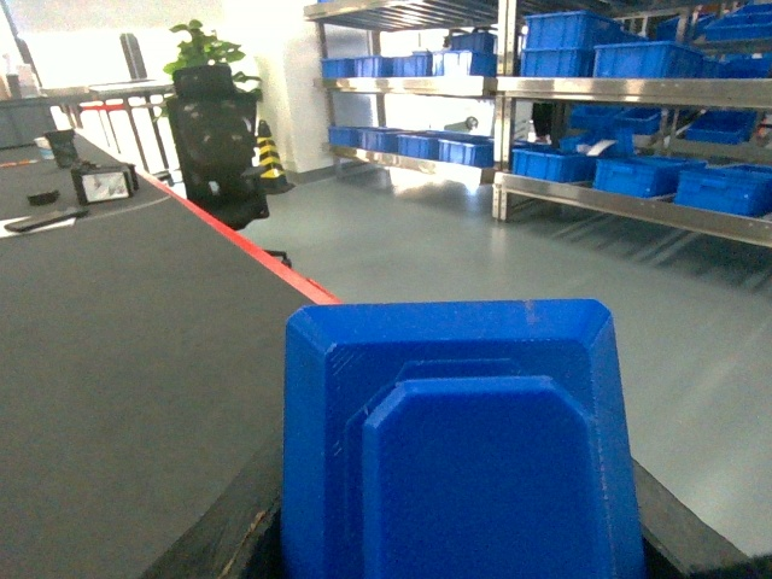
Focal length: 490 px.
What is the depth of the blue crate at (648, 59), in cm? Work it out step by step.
True size ≈ 15.4 cm
Edge pixels: (648, 42), (648, 77)
Apparent size = 77 - 42 = 35 px
Depth = focal length * true size / apparent size = 490 * 15.4 / 35 = 215.6 cm
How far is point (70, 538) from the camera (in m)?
0.40
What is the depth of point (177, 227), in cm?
113.3
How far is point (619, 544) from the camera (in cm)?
6.2
